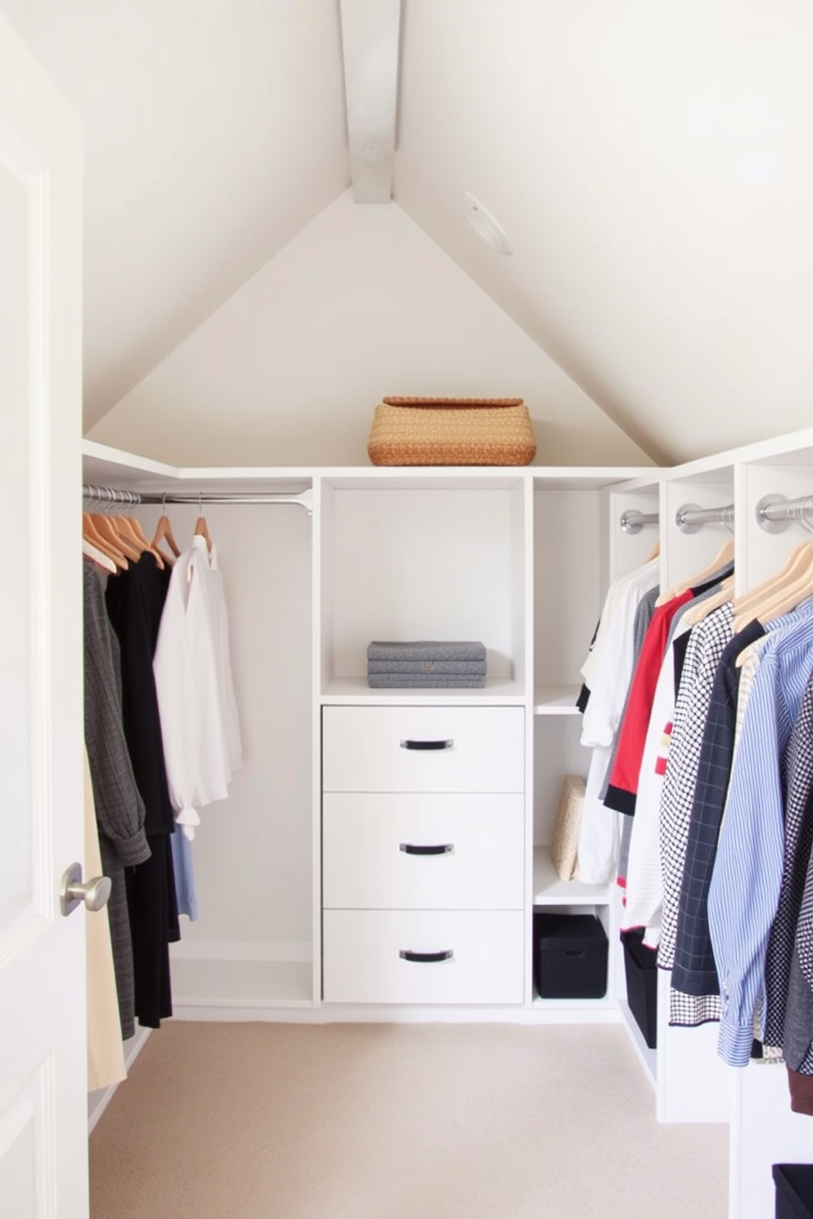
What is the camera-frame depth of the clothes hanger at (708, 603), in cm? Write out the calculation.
Opposite edges: (683, 625), (734, 582)
Physical size across the view ≈ 13.1 cm
Size in the image = √((734 - 683)² + (625 - 582)²) = 67 px
Focal length ≈ 890 px
Depth = focal length × physical size / size in the image = 890 × 13.1 / 67 = 174.0 cm
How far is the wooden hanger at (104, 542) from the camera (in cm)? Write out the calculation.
Opposite edges: (88, 513), (116, 572)
Physical size across the view ≈ 15.3 cm
Size in the image = √((116 - 88)² + (572 - 513)²) = 65 px
Depth = focal length × physical size / size in the image = 890 × 15.3 / 65 = 209.5 cm
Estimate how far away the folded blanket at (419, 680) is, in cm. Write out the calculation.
Opposite edges: (366, 680), (485, 680)
Physical size across the view ≈ 35.5 cm
Size in the image = 485 - 366 = 119 px
Depth = focal length × physical size / size in the image = 890 × 35.5 / 119 = 265.5 cm
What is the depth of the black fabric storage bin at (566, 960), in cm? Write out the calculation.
Opposite edges: (570, 913), (570, 999)
Physical size across the view ≈ 25.4 cm
Size in the image = 999 - 913 = 86 px
Depth = focal length × physical size / size in the image = 890 × 25.4 / 86 = 262.9 cm
